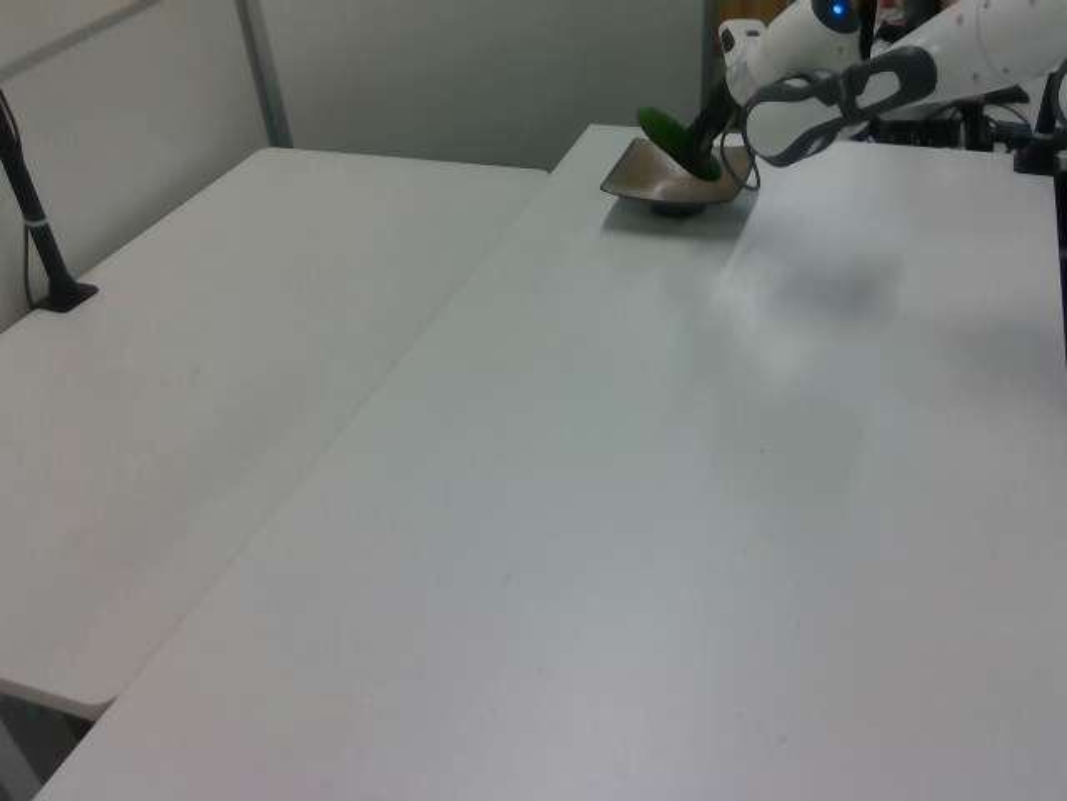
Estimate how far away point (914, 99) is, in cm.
112.3
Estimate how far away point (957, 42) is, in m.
1.082
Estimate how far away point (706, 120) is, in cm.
147.5
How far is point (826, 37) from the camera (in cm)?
124.4
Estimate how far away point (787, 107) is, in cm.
122.6
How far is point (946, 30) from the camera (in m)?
1.090
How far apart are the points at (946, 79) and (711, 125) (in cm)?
40.3
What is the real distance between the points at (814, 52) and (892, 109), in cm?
16.7
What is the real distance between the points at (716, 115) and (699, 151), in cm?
5.6
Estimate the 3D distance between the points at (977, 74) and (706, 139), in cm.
43.6
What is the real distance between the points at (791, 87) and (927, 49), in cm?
18.3
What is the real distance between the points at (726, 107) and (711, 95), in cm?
3.5
